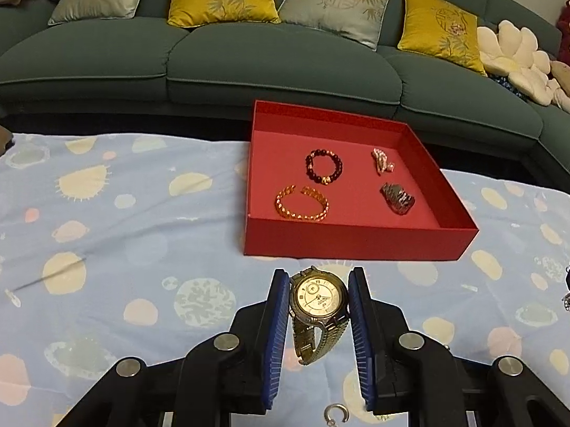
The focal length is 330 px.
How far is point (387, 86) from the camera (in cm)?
94.2
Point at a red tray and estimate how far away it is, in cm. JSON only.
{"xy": [359, 227], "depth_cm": 28.6}
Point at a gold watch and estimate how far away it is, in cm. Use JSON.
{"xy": [318, 293], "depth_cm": 11.3}
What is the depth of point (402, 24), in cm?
127.1
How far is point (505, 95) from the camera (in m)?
1.114
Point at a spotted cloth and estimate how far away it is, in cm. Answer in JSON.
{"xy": [86, 253], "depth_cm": 24.1}
